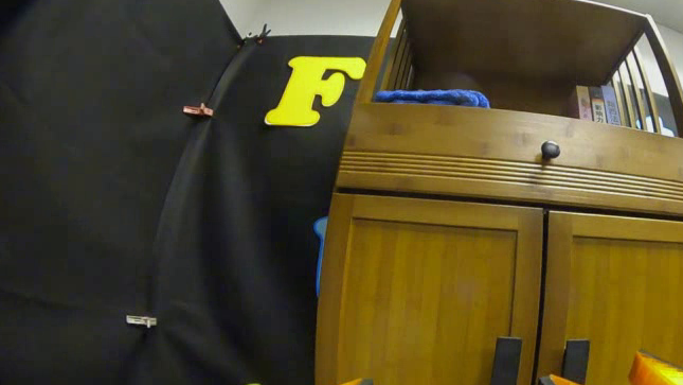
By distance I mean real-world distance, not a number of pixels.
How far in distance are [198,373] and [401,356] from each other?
76.8 cm

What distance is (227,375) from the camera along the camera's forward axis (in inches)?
32.26

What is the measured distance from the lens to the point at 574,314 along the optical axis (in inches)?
12.34

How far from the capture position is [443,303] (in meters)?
0.37

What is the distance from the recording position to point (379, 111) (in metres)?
0.49

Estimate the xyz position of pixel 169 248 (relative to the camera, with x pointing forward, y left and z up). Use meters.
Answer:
(0.909, 0.524, -0.166)

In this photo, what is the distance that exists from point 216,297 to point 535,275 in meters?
0.85

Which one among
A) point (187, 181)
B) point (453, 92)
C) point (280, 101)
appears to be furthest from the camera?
point (280, 101)

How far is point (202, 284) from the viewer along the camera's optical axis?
2.992 feet

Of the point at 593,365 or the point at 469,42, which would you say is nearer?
the point at 593,365

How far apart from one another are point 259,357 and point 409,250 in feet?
2.28

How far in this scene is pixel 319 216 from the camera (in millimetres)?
942

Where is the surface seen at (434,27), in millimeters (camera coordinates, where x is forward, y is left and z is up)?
(766, -203, 493)

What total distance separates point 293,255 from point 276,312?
0.18 meters

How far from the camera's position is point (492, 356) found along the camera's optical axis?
332 millimetres

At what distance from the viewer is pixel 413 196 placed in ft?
1.41

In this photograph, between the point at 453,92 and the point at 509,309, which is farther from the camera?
the point at 453,92

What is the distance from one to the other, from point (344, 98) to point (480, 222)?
2.639ft

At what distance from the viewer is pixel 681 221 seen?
287mm

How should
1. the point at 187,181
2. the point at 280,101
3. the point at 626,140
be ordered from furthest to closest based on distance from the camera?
the point at 280,101
the point at 187,181
the point at 626,140

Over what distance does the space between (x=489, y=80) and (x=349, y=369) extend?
0.89 meters

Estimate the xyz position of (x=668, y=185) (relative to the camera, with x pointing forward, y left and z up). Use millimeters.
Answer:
(302, -436, 25)

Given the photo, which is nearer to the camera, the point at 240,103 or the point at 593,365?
the point at 593,365
